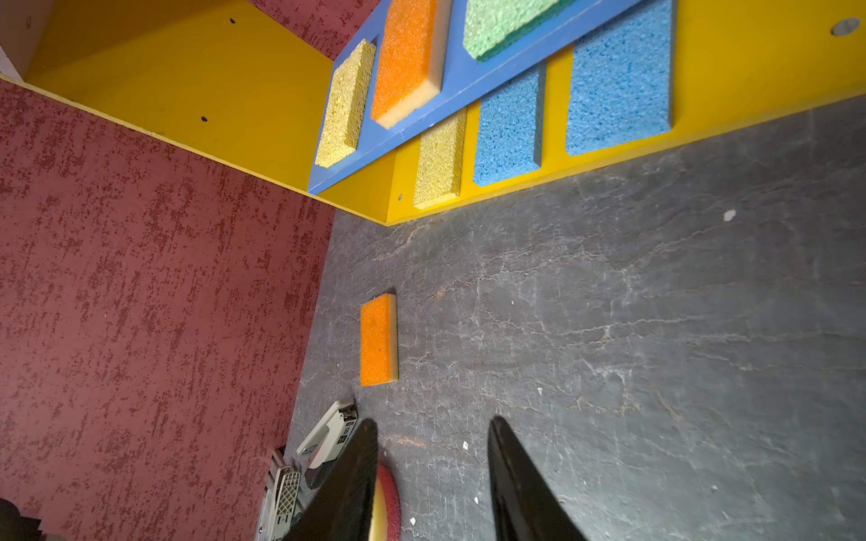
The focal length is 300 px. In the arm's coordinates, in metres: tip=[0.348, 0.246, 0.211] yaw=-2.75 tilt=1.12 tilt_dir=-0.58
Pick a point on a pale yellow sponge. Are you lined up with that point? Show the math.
Pale yellow sponge: pixel (350, 81)
Spot straight below the gripper: (640, 415)
Offset right in the image: about -0.160 m
Offset up in the image: about 0.312 m
Image right, in the arm's axes = (cos(yaw), sin(yaw)) = (cos(-2.75), sin(-2.75)) = (-0.924, -0.382)
Image up, in the arm's axes = (-sin(yaw), cos(yaw)) = (0.382, -0.924)
Move = offset right * image right + offset up * image up = -0.160 * (-0.924, -0.382) + 0.312 * (0.382, -0.924) = (0.267, -0.227) m
Goal = tip + move = (0.348, 0.246) + (0.267, -0.227) = (0.615, 0.019) m
Length of the move = sqrt(0.267^2 + (-0.227)^2) = 0.350 m
Lined up (within 0.02 m)? 0.350 >= 0.02, so no
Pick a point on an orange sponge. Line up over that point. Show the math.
Orange sponge: pixel (380, 310)
Spot straight below the gripper: (640, 415)
Offset right in the image: about -0.299 m
Offset up in the image: about 0.119 m
Image right, in the arm's axes = (cos(yaw), sin(yaw)) = (cos(-2.75), sin(-2.75)) = (-0.924, -0.382)
Image up, in the arm's axes = (-sin(yaw), cos(yaw)) = (0.382, -0.924)
Move = offset right * image right + offset up * image up = -0.299 * (-0.924, -0.382) + 0.119 * (0.382, -0.924) = (0.322, 0.004) m
Goal = tip + move = (0.348, 0.246) + (0.322, 0.004) = (0.670, 0.250) m
Length of the move = sqrt(0.322^2 + 0.004^2) = 0.322 m
Already lined up (within 0.02 m)? 0.322 >= 0.02, so no
